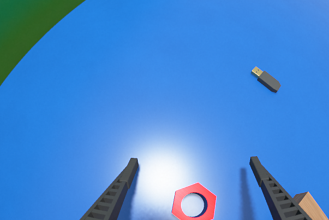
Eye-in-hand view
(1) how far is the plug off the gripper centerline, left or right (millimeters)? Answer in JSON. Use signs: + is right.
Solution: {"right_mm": 91}
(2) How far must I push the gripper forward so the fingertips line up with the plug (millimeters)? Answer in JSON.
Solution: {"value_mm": 93}
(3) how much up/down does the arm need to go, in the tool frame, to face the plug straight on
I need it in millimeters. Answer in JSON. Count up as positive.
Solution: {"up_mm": 50}
